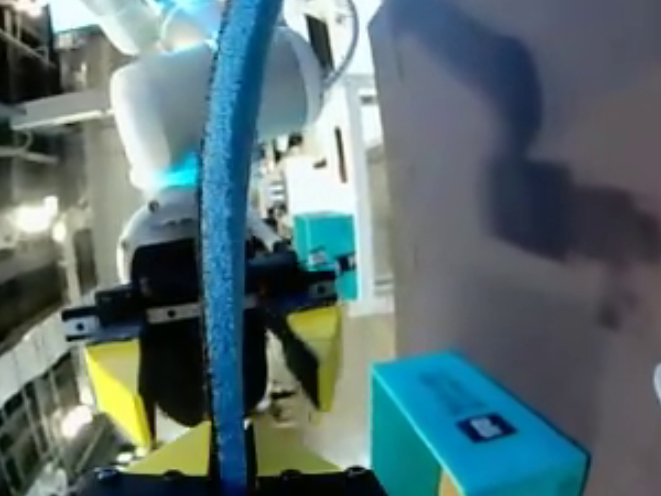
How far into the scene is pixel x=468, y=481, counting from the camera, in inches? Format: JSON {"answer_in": 14.9}
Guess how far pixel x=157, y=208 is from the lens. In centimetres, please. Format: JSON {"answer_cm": 30.1}
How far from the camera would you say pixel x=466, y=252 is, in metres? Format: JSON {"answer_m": 0.665}
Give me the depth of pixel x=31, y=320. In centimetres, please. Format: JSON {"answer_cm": 634.0}
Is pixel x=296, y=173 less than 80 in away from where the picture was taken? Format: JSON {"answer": false}
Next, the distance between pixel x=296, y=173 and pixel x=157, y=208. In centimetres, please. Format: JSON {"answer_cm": 398.9}
